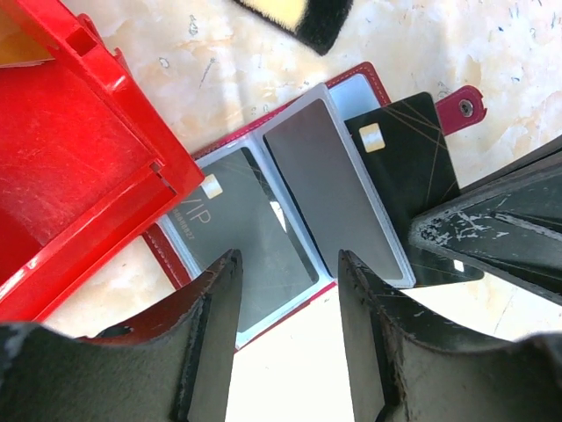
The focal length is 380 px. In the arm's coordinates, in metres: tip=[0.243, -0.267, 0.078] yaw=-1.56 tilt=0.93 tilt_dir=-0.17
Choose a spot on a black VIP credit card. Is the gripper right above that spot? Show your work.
Black VIP credit card: at (229, 217)
Where the gripper would land: (261, 249)
Error right in the image ≈ -0.018 m
Error up in the image ≈ 0.017 m
Image right, in the arm's axes = (cos(yaw), sin(yaw)) = (cos(-1.56), sin(-1.56)) = (0.011, -1.000)
Image up, in the arm's axes = (-sin(yaw), cos(yaw)) = (1.000, 0.011)
Move = error right * image right + error up * image up = -0.018 * (0.011, -1.000) + 0.017 * (1.000, 0.011) = (0.017, 0.018) m
Goal = tip + move = (0.243, -0.267) + (0.017, 0.018) = (0.260, -0.249) m
Length of the move = sqrt(0.017^2 + 0.018^2) = 0.025 m
Lined up (within 0.02 m)? 0.025 >= 0.02, so no
